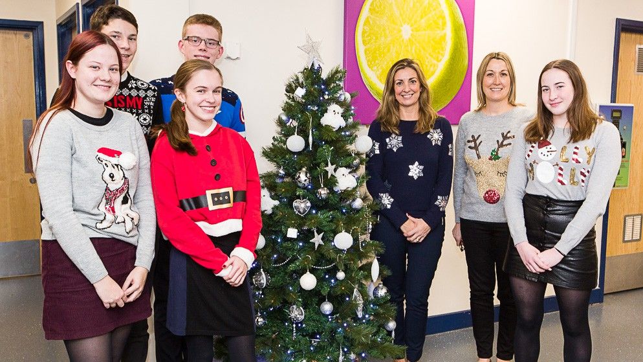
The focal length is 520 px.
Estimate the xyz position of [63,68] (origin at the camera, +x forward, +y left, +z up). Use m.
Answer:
(1.77, 0.87, 0.38)

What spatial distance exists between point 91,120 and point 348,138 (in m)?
1.20

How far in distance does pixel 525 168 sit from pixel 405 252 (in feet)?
2.42

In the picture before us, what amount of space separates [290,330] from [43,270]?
1189 millimetres

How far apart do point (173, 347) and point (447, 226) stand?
210 cm

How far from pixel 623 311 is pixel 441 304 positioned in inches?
64.9

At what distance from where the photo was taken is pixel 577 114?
7.23ft

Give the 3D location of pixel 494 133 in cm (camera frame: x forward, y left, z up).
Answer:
(277, -91, 25)

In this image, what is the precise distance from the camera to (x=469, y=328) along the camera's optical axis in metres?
3.76

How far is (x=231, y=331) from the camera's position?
197 cm

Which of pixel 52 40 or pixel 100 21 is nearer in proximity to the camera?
pixel 100 21

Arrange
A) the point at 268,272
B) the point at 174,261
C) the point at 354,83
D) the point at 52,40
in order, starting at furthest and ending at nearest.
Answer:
the point at 52,40
the point at 354,83
the point at 268,272
the point at 174,261

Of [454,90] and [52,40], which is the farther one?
[52,40]

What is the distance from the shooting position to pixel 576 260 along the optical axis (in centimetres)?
217

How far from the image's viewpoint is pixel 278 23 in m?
3.01

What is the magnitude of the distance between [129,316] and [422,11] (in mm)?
2560

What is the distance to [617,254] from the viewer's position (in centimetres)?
463

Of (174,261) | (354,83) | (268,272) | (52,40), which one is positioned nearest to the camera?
(174,261)

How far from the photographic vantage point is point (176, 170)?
6.33 ft

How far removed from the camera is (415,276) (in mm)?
2691

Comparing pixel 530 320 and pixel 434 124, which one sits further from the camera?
pixel 434 124

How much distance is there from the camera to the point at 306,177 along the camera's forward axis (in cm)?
248

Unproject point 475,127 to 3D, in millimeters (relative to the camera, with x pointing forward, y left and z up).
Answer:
(2830, -830, 286)
